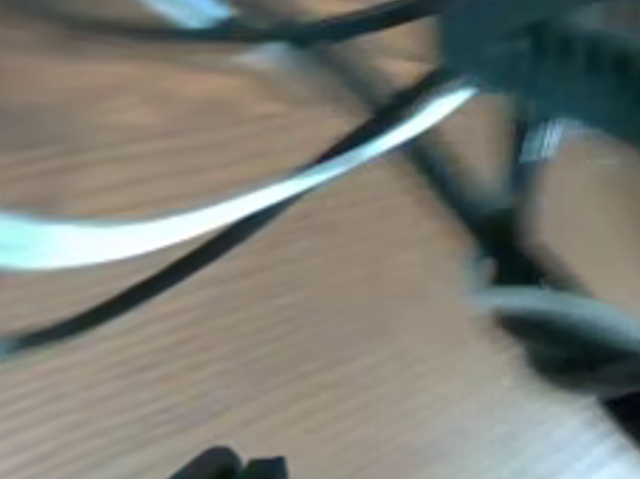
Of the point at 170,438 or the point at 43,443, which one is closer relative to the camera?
the point at 43,443

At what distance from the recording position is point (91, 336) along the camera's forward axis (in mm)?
232

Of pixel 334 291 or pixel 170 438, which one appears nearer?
pixel 170 438

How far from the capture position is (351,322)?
29.0cm

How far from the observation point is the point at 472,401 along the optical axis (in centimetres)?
33.0

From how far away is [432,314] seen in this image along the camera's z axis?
1.041ft

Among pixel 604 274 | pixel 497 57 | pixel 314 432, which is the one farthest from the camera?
pixel 604 274

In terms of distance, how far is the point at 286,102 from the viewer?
0.913ft

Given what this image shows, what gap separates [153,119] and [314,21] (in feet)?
0.223

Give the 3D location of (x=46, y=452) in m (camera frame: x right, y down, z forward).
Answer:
(-0.059, 0.047, 0.223)

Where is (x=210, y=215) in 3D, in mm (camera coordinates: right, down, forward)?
(-28, -7, 257)

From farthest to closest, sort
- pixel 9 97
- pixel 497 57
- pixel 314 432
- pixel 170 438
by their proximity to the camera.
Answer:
1. pixel 314 432
2. pixel 170 438
3. pixel 9 97
4. pixel 497 57

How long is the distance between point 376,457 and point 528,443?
0.086 meters

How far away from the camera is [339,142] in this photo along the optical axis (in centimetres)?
28.7

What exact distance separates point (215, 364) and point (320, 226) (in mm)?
54

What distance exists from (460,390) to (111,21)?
17.1 centimetres

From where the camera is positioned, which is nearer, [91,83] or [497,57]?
[497,57]

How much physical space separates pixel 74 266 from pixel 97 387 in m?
0.029

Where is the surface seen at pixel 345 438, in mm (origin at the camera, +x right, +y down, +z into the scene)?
(9, 60, 287)

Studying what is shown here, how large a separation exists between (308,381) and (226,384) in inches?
1.14

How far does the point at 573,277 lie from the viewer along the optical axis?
1.259ft

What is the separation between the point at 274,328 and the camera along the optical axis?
0.270 metres

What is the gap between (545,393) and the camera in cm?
36.4
